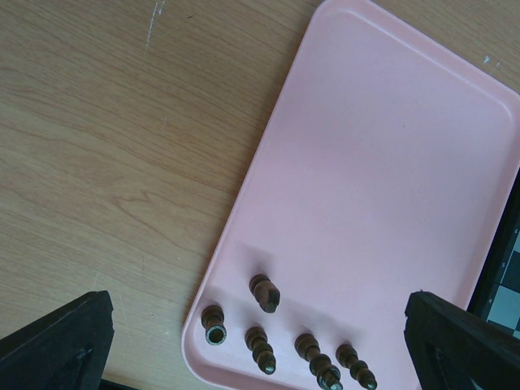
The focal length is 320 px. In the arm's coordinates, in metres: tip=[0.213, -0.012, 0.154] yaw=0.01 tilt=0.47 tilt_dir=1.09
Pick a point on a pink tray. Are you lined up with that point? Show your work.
Pink tray: at (370, 201)
Going straight down, the gripper lands at: (214, 239)
Gap right in the picture ≈ 0.126 m
Gap up in the picture ≈ 0.027 m
Picture right, in the arm's axes = (cos(yaw), sin(yaw)) = (cos(0.01), sin(0.01)) = (1.000, 0.010)
Picture up, in the arm's axes = (-sin(yaw), cos(yaw)) = (-0.010, 1.000)
Move = gap right · picture right + gap up · picture up = 0.126 · (1.000, 0.010) + 0.027 · (-0.010, 1.000) = (0.126, 0.028) m
New position = tip + move = (0.213, -0.012) + (0.126, 0.028) = (0.339, 0.016) m
Length of the move = √(0.126² + 0.028²) = 0.129 m
Lined up (within 0.02 m)? 0.129 ≥ 0.02, so no
